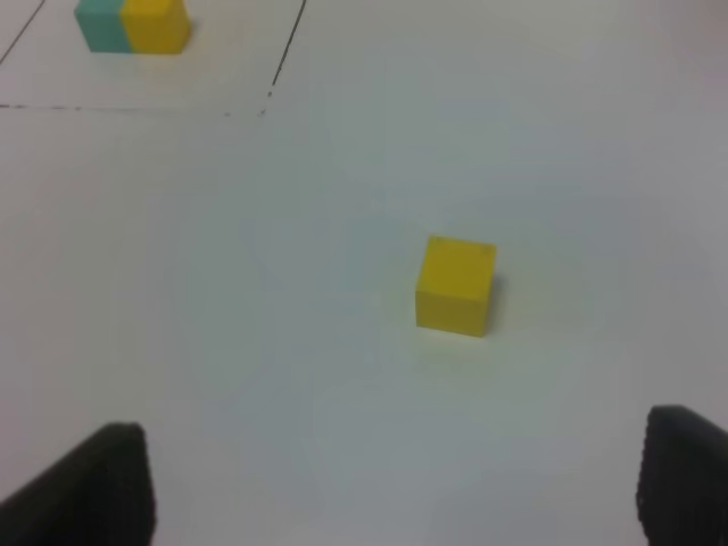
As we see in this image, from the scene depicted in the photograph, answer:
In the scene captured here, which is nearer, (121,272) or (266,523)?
(266,523)

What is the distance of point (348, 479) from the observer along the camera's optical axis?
358 mm

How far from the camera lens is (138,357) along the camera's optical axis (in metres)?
0.410

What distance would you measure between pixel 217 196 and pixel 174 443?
186mm

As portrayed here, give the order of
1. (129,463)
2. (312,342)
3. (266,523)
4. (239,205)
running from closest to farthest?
(129,463), (266,523), (312,342), (239,205)

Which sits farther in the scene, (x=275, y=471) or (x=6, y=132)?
(x=6, y=132)

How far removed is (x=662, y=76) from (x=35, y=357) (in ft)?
1.617

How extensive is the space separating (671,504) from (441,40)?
0.538 m

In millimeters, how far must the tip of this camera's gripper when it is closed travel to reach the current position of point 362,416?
264

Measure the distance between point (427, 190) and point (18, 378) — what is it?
11.12 inches

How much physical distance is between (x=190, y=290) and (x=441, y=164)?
0.649 ft

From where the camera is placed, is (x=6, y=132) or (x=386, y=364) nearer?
(x=386, y=364)

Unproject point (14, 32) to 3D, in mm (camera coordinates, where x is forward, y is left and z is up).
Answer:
(631, 318, 218)

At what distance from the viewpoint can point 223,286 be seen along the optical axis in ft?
1.444

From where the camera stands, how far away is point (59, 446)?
0.377 meters

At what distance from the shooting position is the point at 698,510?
0.331 feet

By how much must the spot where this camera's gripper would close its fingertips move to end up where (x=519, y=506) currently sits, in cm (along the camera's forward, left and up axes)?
(22.6, -7.3, -8.6)

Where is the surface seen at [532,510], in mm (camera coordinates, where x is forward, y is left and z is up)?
(344, -82, -117)

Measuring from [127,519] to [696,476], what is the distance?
3.37 inches

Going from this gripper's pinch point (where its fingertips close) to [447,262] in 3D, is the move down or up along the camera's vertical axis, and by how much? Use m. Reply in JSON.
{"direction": "up", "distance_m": 0.037}

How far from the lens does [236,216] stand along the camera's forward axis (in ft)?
1.567

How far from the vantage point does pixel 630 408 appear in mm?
376

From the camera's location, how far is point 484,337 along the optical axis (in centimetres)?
40.8

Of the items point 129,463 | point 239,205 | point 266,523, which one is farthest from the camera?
point 239,205

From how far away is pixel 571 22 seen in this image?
59.9 centimetres

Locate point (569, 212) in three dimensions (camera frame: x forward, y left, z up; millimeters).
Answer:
(465, -136, 41)

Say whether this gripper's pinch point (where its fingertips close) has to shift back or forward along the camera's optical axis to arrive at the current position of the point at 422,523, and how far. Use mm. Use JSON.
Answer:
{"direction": "forward", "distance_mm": 223}
